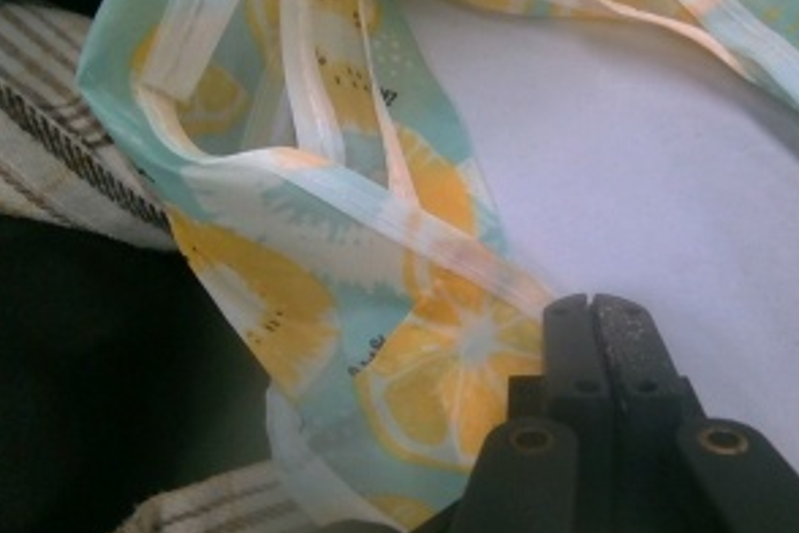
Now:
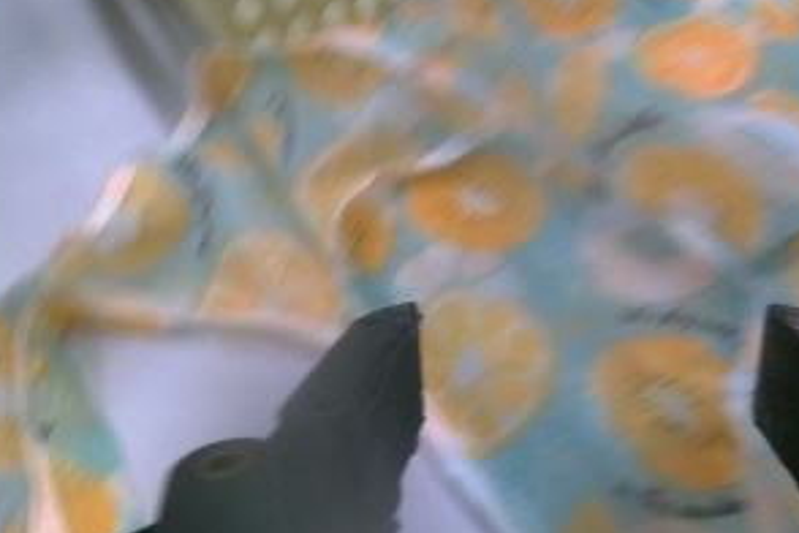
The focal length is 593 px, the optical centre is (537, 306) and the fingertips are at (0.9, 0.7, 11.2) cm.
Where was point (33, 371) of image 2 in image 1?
[370, 18]
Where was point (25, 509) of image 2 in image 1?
[386, 177]
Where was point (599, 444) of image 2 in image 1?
out of view
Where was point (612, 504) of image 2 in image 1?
out of view
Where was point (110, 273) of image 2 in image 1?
out of view
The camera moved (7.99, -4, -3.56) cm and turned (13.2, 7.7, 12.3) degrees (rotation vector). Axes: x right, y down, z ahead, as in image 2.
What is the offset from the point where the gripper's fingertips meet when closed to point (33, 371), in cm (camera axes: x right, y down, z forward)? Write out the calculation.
In image 1: (370, 18)
Lens distortion: small
With the camera's turn undone = (370, 18) rotated by (-13.2, -7.7, -12.3) degrees = (253, 209)
Disparity in x = 253 - 33 = 220 px
Pixels from centre = 253 - 537 = -284 px
Depth = (focal length × move right - pixels from centre × move ahead) / disparity = (593 × 7.99 - (-284) × (-3.56)) / 220 = (4738.07 - 1011.04) / 220 = 3727.03 / 220 = 16.9 cm
Right of the camera ≈ -14.5 cm
Down from the camera ≈ 1.9 cm
From the fingertips = (right, down, depth) - fingertips = (-14.5, 1.9, 16.9) - (0.9, 0.7, 11.2) = (-15.4, 1.2, 5.7) cm
Between the fingers? no
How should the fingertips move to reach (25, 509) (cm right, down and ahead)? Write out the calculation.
In image 1: (386, 177)
Lens distortion: small
With the camera's turn undone = (386, 177) rotated by (-13.2, -7.7, -12.3) degrees = (291, 357)
Disparity in x = 291 - 25 = 266 px
Pixels from centre = 291 - 537 = -246 px
Depth = (focal length × move right - pixels from centre × move ahead) / disparity = (593 × 7.99 - (-246) × (-3.56)) / 266 = (4738.07 - 875.76) / 266 = 3862.31 / 266 = 14.5 cm
Right of the camera = (x - centre x) × depth / focal length = (25 - 537) × 14.5 / 593 = -12.5 cm
Down from the camera = (y - centre y) × depth / focal length = (509 - 306) × 14.5 / 593 = 5.0 cm
From the fingertips = (right, down, depth) - fingertips = (-12.5, 5.0, 14.5) - (0.9, 0.7, 11.2) = (-13.4, 4.3, 3.3) cm
Between the fingers? no
